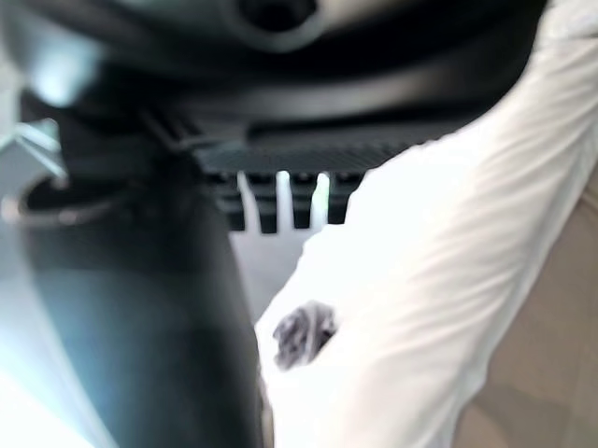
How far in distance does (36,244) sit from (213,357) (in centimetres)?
3.9

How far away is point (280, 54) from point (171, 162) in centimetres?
3.1

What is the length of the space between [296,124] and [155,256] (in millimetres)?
40

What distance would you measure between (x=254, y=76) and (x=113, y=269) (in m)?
0.04

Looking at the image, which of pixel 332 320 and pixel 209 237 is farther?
pixel 332 320

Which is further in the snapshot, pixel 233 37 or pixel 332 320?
pixel 332 320

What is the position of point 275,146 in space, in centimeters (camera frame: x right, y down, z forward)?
(-0.5, -2.1, 6.7)

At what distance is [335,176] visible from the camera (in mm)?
103

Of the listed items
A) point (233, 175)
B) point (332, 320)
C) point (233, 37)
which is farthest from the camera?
point (332, 320)

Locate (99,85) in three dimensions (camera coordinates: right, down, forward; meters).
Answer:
(-0.036, -0.027, 0.051)

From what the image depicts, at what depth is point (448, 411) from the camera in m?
0.36

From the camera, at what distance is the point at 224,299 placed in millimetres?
66

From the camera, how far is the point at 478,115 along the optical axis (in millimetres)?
63

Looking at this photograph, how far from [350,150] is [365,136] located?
0.02 m

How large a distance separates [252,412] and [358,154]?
0.244ft

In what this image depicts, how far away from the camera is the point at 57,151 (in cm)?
5.4

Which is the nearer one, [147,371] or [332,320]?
[147,371]

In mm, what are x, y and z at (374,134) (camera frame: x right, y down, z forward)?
(17, -23, 65)

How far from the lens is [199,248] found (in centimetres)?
6.2

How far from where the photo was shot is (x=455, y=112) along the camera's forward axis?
0.06 metres

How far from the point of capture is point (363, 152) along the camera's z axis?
83mm

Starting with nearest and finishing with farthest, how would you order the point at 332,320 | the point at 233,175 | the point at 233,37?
the point at 233,37 → the point at 233,175 → the point at 332,320

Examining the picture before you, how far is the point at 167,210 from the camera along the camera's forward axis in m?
0.06
